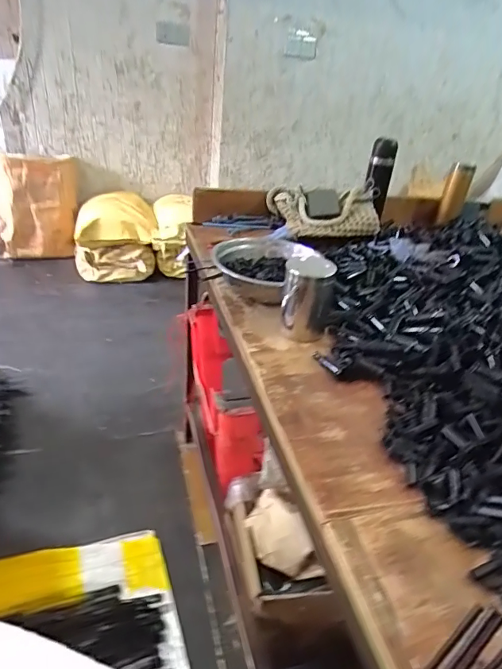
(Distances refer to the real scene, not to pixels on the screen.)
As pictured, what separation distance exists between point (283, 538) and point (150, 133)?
225.3 centimetres

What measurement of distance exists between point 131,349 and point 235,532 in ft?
3.343

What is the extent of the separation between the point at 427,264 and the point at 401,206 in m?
0.441

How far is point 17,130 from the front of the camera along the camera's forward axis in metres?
2.360

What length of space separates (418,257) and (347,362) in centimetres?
39.7

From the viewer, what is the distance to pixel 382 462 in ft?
1.735

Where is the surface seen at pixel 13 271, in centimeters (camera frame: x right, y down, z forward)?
(-120.6, -32.0, 230.4)

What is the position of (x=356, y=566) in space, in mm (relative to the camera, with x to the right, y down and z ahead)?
(97, 214, 420)

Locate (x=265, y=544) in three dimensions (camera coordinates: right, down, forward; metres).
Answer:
(0.031, 0.438, 0.947)

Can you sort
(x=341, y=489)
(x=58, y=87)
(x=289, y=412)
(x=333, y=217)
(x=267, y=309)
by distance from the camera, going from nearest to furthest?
(x=341, y=489), (x=289, y=412), (x=267, y=309), (x=333, y=217), (x=58, y=87)

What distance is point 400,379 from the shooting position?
648 millimetres

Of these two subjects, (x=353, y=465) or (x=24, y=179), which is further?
(x=24, y=179)

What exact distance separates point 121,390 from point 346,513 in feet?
4.416

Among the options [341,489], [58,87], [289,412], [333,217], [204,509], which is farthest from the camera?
[58,87]

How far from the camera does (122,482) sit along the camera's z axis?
4.630 feet

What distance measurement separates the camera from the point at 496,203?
132.3 cm

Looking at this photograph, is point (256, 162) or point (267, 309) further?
point (256, 162)

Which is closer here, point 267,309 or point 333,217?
point 267,309

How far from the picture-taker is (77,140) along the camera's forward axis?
7.743ft

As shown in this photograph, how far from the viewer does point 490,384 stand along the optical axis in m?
0.579

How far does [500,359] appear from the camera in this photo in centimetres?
61.1

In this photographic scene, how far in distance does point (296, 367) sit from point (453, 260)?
454mm

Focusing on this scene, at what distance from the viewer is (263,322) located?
0.773 metres
